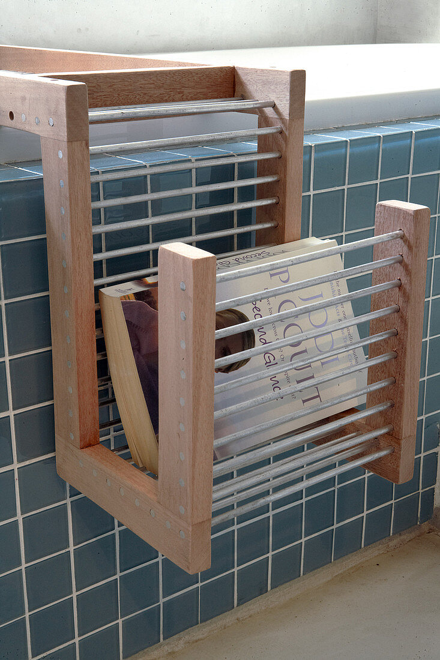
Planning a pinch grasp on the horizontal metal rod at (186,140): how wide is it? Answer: approx. 0.9 cm
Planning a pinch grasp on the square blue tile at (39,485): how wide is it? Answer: approx. 4.8 cm
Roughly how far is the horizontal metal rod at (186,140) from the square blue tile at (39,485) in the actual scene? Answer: approx. 34.5 cm
